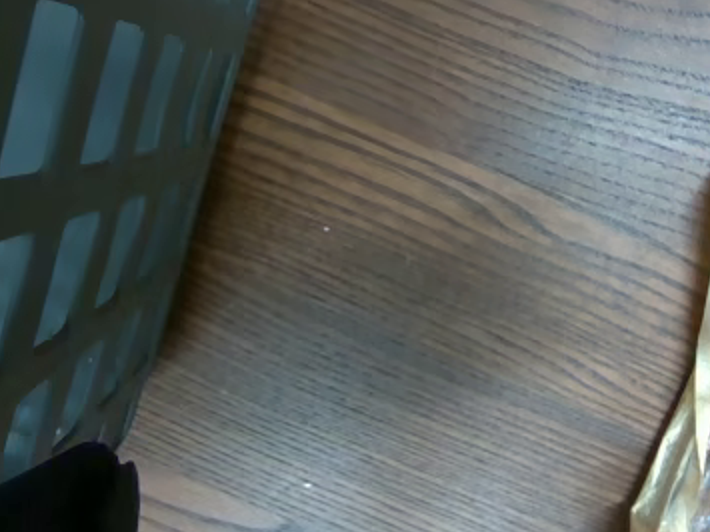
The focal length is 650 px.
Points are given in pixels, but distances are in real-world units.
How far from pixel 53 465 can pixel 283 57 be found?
7.05 inches

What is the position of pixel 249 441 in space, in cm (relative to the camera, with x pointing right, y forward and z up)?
(-4.2, 27.0, -7.0)

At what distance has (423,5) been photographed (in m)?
0.223

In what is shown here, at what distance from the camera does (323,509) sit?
271mm

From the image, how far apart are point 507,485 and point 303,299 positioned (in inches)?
4.31

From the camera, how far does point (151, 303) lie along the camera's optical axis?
8.83 inches

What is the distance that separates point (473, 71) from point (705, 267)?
111 mm

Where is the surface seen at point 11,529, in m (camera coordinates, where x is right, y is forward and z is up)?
(-0.037, 0.077, -0.029)

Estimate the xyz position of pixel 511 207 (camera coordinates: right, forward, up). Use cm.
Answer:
(5.7, 23.2, 2.2)

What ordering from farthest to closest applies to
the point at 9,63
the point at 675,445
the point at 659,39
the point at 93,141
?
the point at 675,445
the point at 659,39
the point at 93,141
the point at 9,63

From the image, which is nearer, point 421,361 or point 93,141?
point 93,141

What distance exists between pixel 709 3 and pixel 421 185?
0.118m

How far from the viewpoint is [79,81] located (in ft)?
0.427

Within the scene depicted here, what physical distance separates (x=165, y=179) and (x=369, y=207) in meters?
0.075

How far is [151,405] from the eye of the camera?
0.274 m

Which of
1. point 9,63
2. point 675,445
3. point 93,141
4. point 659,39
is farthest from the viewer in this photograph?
point 675,445

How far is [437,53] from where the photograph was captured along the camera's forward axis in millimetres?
226

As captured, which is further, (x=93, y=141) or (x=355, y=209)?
(x=355, y=209)

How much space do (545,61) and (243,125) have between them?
111 mm

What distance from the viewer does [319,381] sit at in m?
0.259

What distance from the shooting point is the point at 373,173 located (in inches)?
9.39

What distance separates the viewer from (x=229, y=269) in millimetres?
256
